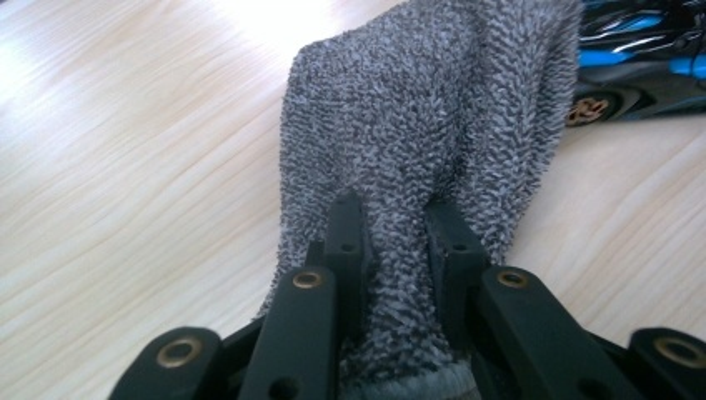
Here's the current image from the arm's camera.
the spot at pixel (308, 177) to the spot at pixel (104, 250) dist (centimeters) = 11.0
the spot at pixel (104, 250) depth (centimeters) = 16.6
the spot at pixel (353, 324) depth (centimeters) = 7.9
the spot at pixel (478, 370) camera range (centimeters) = 7.2
